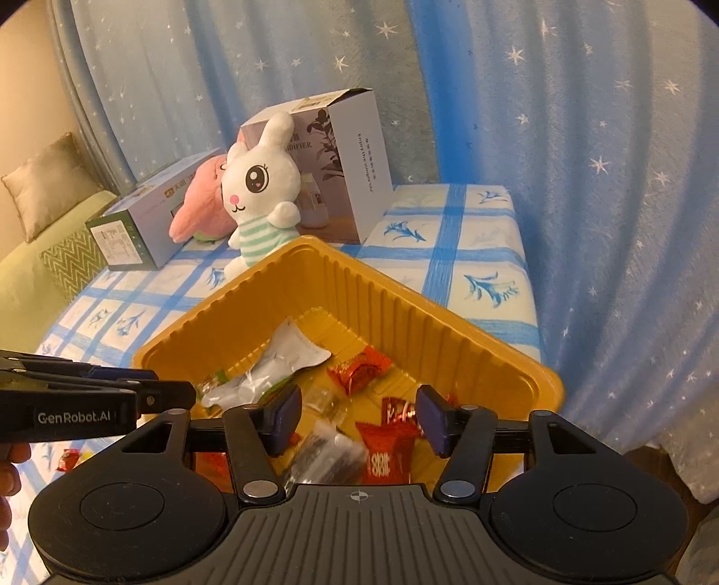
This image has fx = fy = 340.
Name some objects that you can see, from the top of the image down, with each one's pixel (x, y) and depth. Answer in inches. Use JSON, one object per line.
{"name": "humidifier box", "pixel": [336, 145], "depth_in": 13.4}
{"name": "white bunny plush toy", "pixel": [261, 184], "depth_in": 12.9}
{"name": "pink plush toy", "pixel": [203, 215], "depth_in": 18.2}
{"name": "gray green cardboard box", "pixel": [132, 234], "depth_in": 18.6}
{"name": "green patterned cushion", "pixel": [73, 262], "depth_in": 37.5}
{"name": "yellow plastic bin", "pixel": [343, 304], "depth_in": 12.0}
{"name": "clear plastic packet", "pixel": [288, 351], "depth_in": 11.4}
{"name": "red wrapped candy", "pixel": [353, 375], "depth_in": 10.1}
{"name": "clear plastic packet", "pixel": [322, 400], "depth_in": 9.9}
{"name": "red wrapped candy", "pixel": [394, 409], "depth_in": 9.0}
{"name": "red wrapped candy", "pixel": [390, 447], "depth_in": 7.6}
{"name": "clear plastic packet", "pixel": [327, 456], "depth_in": 8.2}

